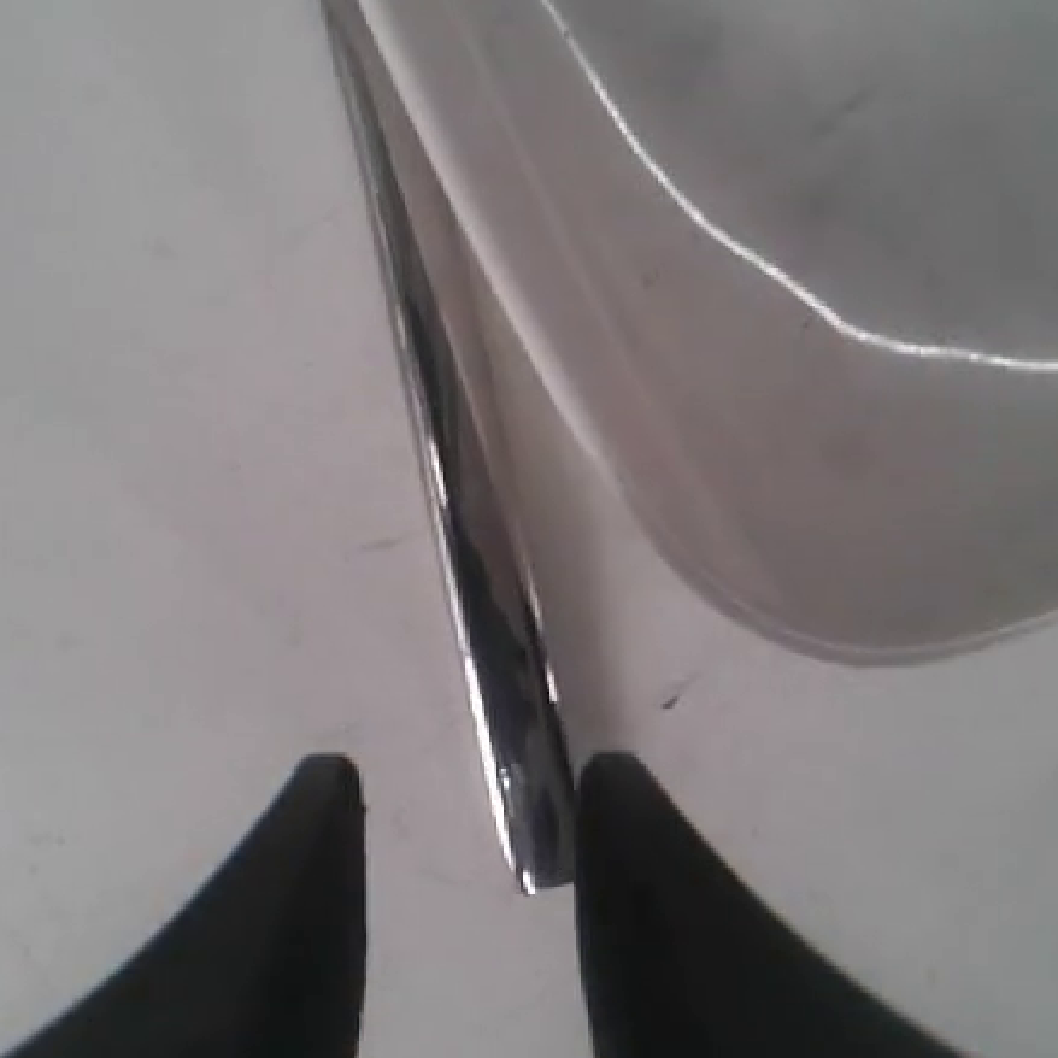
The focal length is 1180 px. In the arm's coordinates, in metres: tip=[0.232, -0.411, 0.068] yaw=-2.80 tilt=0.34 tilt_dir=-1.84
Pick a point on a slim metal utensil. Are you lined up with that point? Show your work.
Slim metal utensil: pixel (471, 555)
Where the gripper would land: (418, 757)
Gap right in the picture ≈ 0.006 m
Gap up in the picture ≈ 0.026 m
Picture right, in the arm's axes = (cos(yaw), sin(yaw)) = (cos(-2.80), sin(-2.80)) = (-0.942, -0.335)
Picture up, in the arm's axes = (-sin(yaw), cos(yaw)) = (0.335, -0.942)
Move = gap right × picture right + gap up × picture up = 0.006 × (-0.942, -0.335) + 0.026 × (0.335, -0.942) = (0.003, -0.027) m
Goal = tip + move = (0.232, -0.411) + (0.003, -0.027) = (0.235, -0.438) m
Distance to move = √(0.003² + (-0.027)²) = 0.027 m
Lined up (within 0.02 m)? 0.027 ≥ 0.02, so no
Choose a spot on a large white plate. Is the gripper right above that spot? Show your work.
Large white plate: pixel (844, 316)
Where the gripper would land: (418, 757)
Gap right in the picture ≈ 0.054 m
Gap up in the picture ≈ 0.055 m
Picture right, in the arm's axes = (cos(yaw), sin(yaw)) = (cos(-2.80), sin(-2.80)) = (-0.942, -0.335)
Picture up, in the arm's axes = (-sin(yaw), cos(yaw)) = (0.335, -0.942)
Move = gap right × picture right + gap up × picture up = 0.054 × (-0.942, -0.335) + 0.055 × (0.335, -0.942) = (-0.032, -0.070) m
Goal = tip + move = (0.232, -0.411) + (-0.032, -0.070) = (0.200, -0.481) m
Distance to move = √((-0.032)² + (-0.070)²) = 0.077 m
Lined up (within 0.02 m)? 0.077 ≥ 0.02, so no
